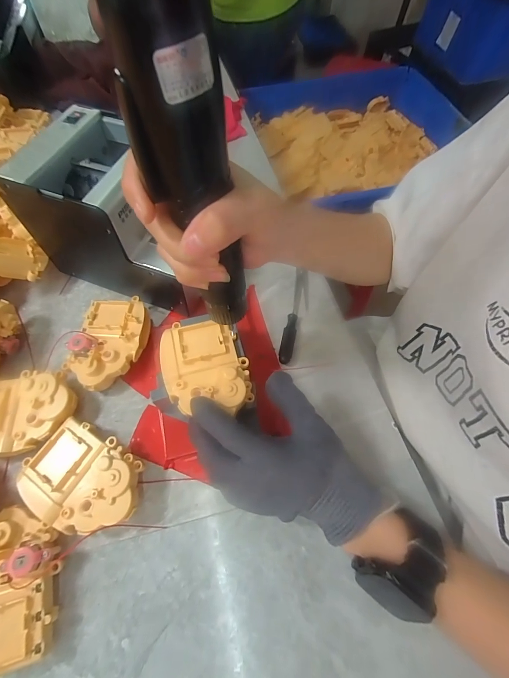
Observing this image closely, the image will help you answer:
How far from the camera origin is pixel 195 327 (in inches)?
11.57

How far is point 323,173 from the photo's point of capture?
0.62 m

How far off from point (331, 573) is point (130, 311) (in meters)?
0.29

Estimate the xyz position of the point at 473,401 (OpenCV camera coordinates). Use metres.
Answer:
(0.168, 0.046, 0.266)

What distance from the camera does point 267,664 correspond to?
248 millimetres

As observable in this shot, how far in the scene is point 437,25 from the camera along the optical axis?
114.4cm

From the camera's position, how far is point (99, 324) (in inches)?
12.78

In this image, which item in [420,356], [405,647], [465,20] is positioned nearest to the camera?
[405,647]

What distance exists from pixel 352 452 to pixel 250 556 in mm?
123

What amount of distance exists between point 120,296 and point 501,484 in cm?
39.8

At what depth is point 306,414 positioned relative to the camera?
25.6cm

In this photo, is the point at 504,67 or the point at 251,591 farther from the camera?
the point at 504,67

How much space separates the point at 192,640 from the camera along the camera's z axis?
0.821ft

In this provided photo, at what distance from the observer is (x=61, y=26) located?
63.9 cm

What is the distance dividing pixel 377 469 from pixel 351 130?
745 mm

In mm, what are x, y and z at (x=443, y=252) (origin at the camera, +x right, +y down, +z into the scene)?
(158, -76, 277)

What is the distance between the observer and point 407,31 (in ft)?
5.22

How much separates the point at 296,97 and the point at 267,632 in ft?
3.02

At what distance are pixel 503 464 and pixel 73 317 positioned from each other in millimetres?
427

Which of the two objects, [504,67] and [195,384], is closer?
[195,384]

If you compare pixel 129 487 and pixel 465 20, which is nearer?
pixel 129 487

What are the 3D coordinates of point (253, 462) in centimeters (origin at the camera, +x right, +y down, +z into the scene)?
(-0.3, 8.9, 24.3)

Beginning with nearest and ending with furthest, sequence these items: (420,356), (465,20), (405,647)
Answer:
1. (405,647)
2. (420,356)
3. (465,20)
